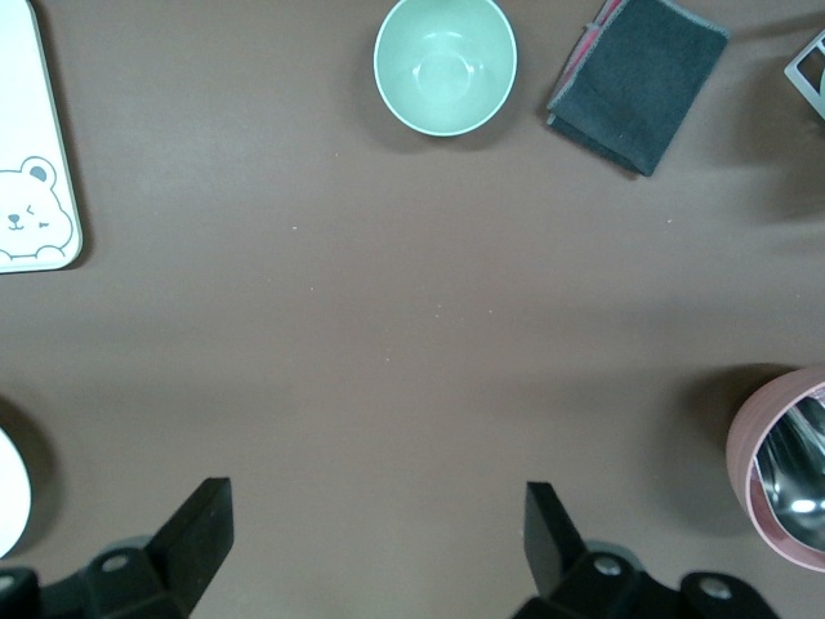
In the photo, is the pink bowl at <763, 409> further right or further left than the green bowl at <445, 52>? right
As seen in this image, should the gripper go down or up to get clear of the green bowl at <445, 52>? down
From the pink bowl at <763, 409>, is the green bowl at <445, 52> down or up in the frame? up
